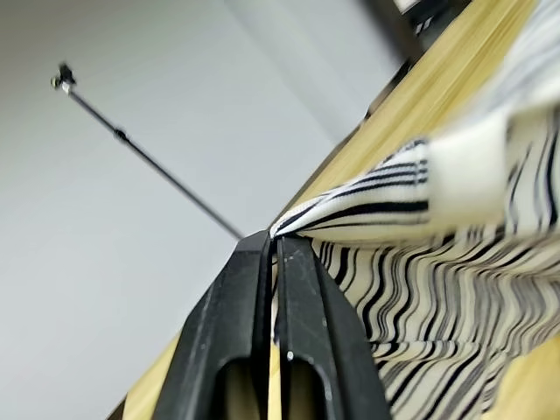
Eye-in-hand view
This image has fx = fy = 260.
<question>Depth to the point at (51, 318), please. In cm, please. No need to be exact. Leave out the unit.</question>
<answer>103</answer>
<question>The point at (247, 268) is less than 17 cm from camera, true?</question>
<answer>Yes.</answer>
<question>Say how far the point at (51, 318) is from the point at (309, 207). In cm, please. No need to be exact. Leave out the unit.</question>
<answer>136</answer>
